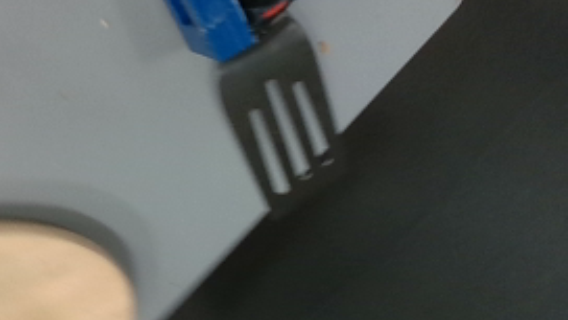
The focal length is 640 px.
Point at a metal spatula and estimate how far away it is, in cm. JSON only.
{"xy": [272, 86], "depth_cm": 24.9}
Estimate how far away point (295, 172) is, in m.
0.278
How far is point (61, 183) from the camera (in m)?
0.231
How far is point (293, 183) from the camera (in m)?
0.281
